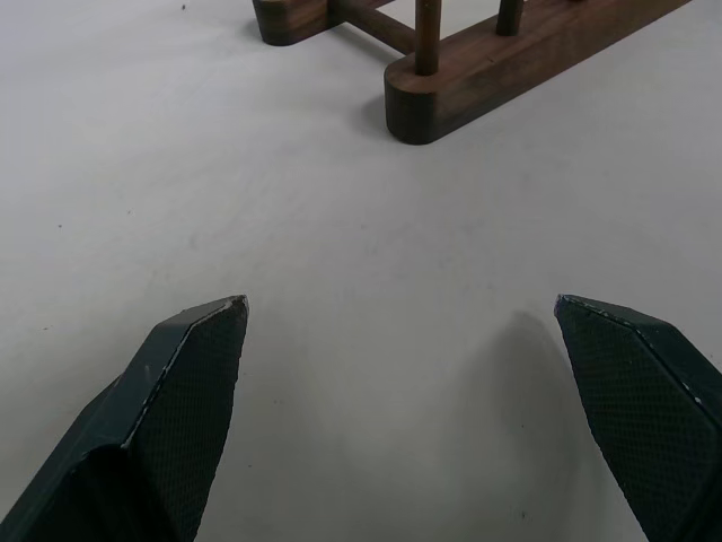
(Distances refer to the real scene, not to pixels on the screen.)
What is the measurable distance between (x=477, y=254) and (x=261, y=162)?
8.2 cm

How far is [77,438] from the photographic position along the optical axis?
57 mm

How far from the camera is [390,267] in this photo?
4.92 inches

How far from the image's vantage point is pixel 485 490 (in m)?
0.089

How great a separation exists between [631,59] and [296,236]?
158 millimetres

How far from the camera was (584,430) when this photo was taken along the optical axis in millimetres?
95

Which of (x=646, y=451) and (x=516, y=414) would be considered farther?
(x=516, y=414)

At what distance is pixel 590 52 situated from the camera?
7.18 inches

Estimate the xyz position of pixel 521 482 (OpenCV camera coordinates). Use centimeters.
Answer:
(3.2, 4.3, 9.0)

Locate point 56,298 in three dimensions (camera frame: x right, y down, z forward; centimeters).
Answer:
(-8.8, 0.8, 12.6)

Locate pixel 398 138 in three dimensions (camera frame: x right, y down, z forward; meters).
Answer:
(0.013, -0.048, 0.159)

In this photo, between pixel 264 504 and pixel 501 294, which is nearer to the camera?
pixel 264 504

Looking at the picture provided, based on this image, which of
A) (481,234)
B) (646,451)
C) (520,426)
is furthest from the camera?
(481,234)

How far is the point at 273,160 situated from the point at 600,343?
11.7 centimetres

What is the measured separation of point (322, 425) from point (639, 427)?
0.200 feet

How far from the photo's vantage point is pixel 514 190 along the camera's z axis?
0.140 metres

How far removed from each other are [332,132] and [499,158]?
0.060m

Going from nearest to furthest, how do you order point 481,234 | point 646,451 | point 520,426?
point 646,451 → point 520,426 → point 481,234

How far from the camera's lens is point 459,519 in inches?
3.41

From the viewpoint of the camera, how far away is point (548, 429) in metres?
0.095

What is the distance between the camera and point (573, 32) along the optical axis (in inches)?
6.62

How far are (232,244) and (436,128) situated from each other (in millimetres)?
79

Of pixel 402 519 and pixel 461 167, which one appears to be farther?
pixel 461 167
